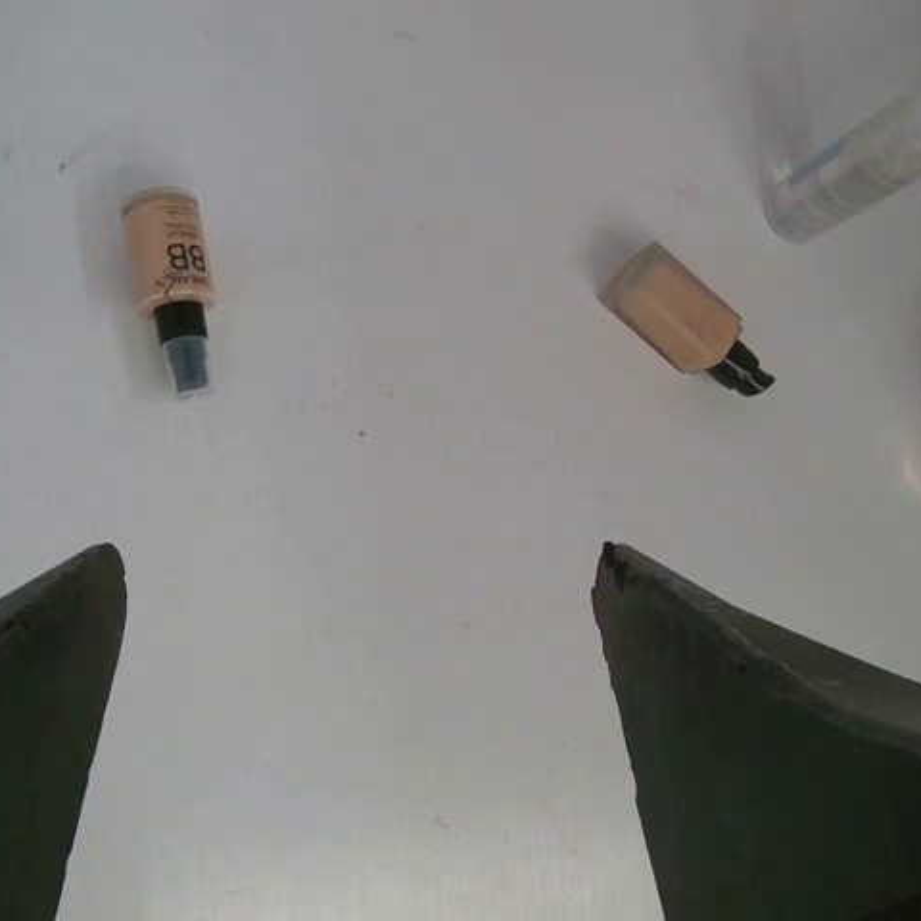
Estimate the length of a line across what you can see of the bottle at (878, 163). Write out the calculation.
Real span ≈ 3.8 cm
Opposite edges: (858, 127), (894, 190)
Apparent span = sqrt((894 - 858)^2 + (190 - 127)^2) = 73 px
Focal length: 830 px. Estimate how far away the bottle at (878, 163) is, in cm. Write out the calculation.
Distance from the camera = focal length * real span / apparent span = 830 * 3.8 / 73 = 43.2 cm
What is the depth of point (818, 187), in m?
0.455
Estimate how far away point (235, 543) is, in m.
0.394
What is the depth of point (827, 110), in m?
0.518
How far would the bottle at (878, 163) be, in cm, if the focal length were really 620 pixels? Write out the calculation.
Distance from the camera = focal length * real span / apparent span = 620 * 3.8 / 73 = 32.3 cm
